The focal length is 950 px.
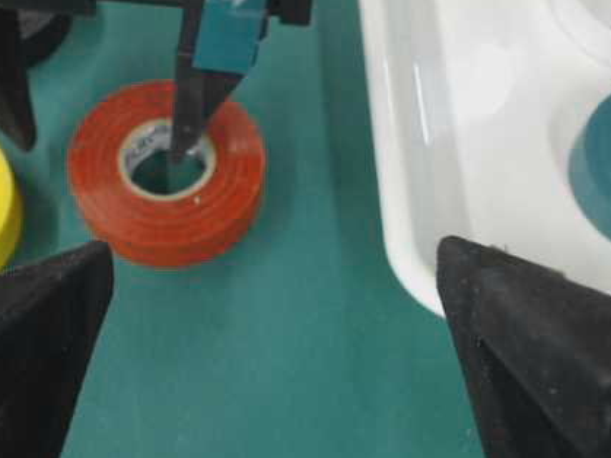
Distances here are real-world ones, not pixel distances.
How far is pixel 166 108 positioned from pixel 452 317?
0.767 feet

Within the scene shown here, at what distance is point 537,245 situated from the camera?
0.363m

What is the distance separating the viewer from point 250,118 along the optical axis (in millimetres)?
358

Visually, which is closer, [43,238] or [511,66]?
[43,238]

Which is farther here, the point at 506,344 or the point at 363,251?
the point at 363,251

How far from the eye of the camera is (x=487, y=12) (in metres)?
0.413

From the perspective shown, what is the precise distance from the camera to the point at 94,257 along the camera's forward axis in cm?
14.3

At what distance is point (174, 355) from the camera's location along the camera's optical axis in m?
0.333

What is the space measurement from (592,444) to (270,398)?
24.1 cm

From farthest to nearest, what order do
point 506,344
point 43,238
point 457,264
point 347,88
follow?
point 347,88 > point 43,238 > point 457,264 > point 506,344

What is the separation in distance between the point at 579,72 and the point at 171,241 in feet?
0.626

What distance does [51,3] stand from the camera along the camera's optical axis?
0.220m

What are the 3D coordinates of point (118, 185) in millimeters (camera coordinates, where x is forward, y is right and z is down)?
(342, -68, -16)

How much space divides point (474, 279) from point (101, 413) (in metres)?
0.219

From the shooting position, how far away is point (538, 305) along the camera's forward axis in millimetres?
113

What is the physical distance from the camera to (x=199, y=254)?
34.2cm

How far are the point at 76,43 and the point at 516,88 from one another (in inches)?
7.26

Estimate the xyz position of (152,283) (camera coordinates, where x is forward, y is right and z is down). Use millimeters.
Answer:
(345, -56, 20)

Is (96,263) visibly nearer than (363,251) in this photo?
Yes

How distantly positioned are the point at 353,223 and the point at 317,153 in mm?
34

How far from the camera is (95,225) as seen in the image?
334 millimetres

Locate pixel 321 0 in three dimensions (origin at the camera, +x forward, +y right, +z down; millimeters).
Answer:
(410, 7, -99)

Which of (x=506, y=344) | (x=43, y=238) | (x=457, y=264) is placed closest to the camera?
(x=506, y=344)
